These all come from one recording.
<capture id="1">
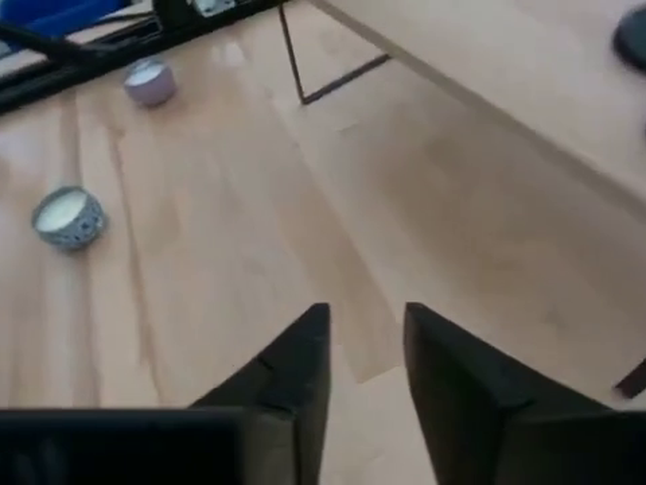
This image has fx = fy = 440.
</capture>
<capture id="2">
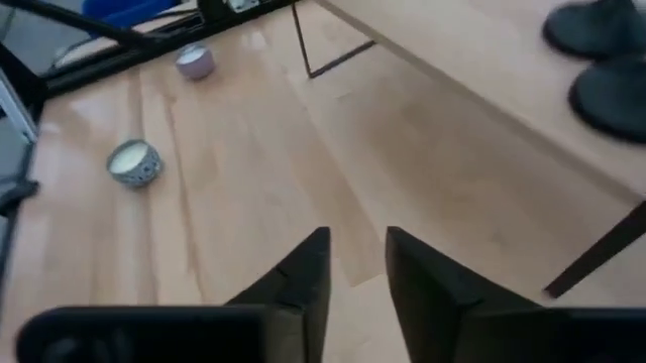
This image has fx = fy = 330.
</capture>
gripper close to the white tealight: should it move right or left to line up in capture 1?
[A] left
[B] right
[A] left
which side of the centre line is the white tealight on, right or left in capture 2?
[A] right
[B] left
[B] left
